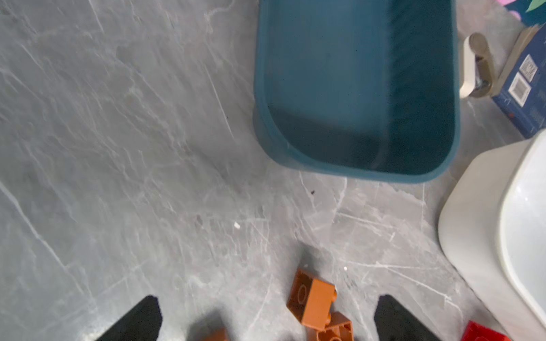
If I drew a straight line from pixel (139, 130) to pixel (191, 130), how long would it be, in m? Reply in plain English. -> It comes to 0.038 meters.
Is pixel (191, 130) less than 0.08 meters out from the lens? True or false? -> False
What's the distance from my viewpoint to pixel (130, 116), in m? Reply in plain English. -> 0.179 meters or so.
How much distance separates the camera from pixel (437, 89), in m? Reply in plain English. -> Maybe 0.194 meters.
